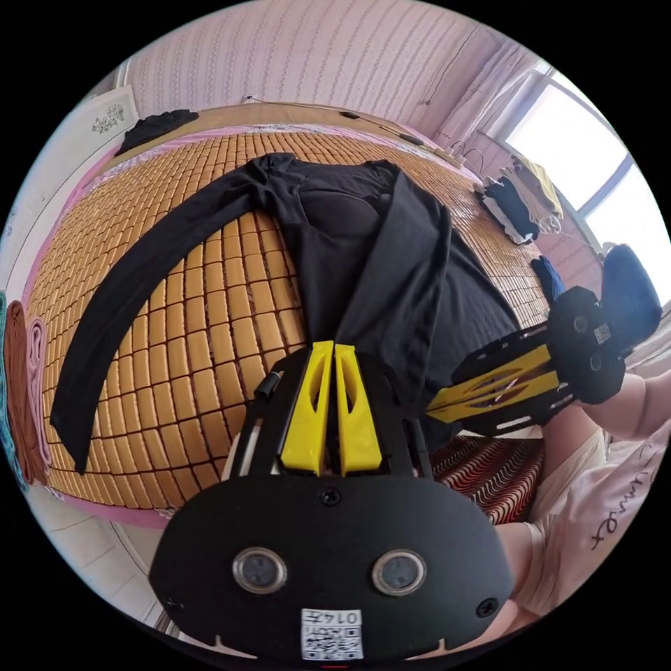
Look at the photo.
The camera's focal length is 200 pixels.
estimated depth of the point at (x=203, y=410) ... 5.8 in
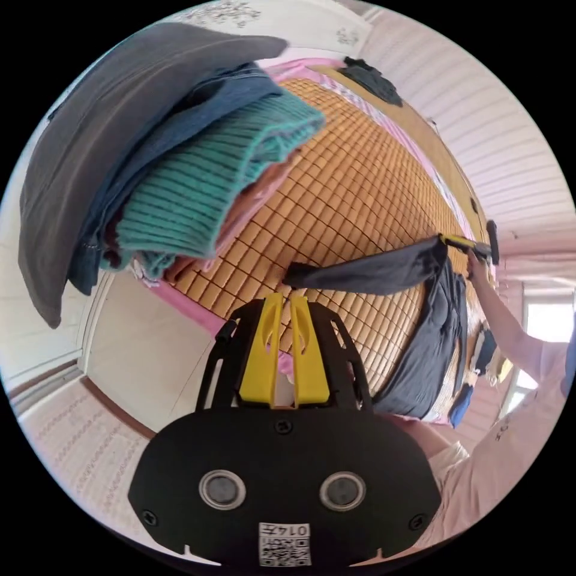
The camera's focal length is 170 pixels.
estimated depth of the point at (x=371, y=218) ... 12.9 in
